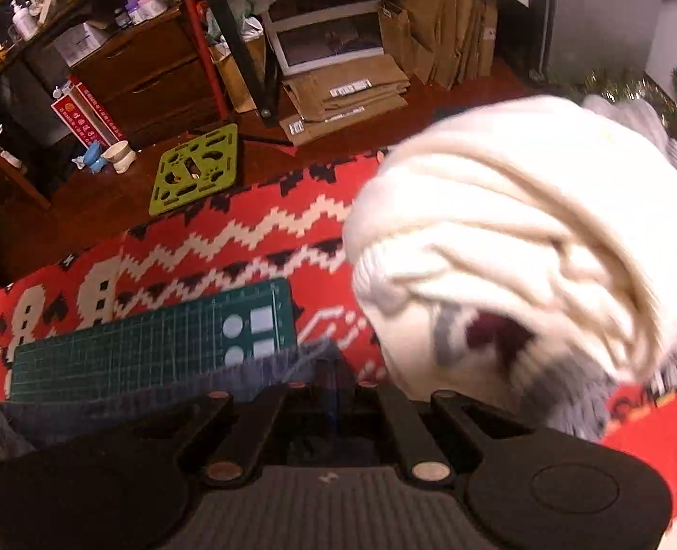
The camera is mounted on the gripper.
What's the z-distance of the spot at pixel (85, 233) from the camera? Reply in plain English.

Roughly 110.9 centimetres.

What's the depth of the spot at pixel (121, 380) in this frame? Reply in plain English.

19.9 centimetres or so.

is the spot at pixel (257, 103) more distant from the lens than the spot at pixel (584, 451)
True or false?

true

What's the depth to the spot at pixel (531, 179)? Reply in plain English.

Approximately 9.6 centimetres.

